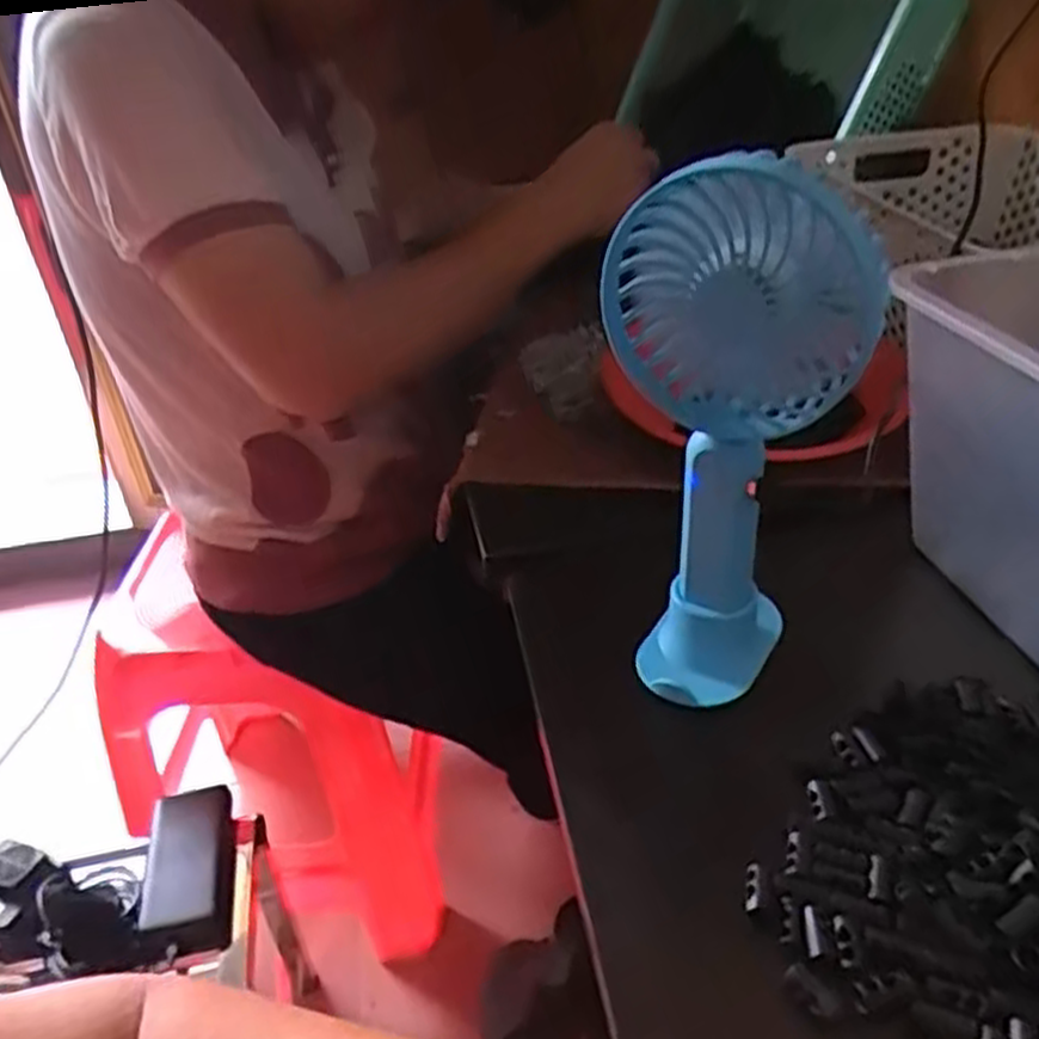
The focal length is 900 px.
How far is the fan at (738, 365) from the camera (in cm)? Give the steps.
Edge pixels: (814, 170), (641, 683)
Physical size ≈ 22.0 cm
Apparent size = √((814 − 641)² + (683 − 170)²) = 541 px
Depth = focal length × physical size ÷ apparent size = 900 × 22.0 ÷ 541 = 36.6 cm
